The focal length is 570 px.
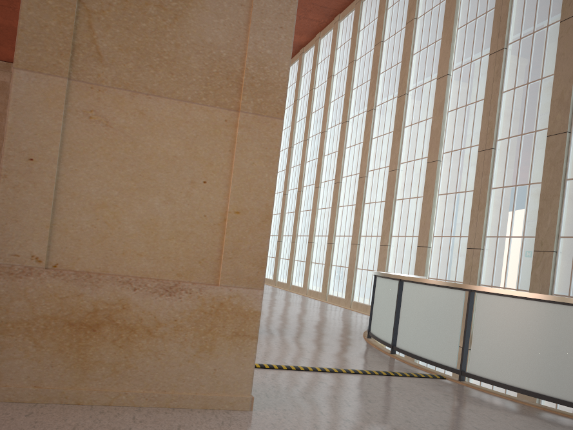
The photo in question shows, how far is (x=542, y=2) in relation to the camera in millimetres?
19096

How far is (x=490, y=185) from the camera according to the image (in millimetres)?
20046

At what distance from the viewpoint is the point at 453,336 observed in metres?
10.6

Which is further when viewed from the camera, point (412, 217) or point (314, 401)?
point (412, 217)

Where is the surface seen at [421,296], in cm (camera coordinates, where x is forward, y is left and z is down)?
(1164, -276, 166)

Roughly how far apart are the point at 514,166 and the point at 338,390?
1340cm

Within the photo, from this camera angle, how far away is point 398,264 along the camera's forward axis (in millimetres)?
25328

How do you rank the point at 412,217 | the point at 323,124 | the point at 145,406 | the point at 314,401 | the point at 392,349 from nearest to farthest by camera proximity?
the point at 145,406 → the point at 314,401 → the point at 392,349 → the point at 412,217 → the point at 323,124

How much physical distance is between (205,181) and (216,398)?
8.35ft

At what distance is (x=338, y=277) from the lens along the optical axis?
103 feet

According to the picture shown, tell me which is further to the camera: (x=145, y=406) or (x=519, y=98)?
(x=519, y=98)

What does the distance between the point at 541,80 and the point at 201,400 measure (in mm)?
16313

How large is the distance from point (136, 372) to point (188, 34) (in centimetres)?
391

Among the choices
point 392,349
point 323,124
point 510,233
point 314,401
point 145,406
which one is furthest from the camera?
point 323,124

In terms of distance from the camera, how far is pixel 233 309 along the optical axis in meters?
6.69

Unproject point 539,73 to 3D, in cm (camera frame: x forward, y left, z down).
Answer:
(1870, -804, -448)

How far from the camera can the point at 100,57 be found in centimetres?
636

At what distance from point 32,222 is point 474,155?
18.1 m

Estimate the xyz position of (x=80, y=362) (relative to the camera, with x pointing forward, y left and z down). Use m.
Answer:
(6.14, 2.27, 1.62)

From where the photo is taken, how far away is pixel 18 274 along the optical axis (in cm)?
599

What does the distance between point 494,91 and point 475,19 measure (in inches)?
148

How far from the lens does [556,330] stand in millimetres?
8899

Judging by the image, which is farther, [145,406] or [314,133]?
[314,133]
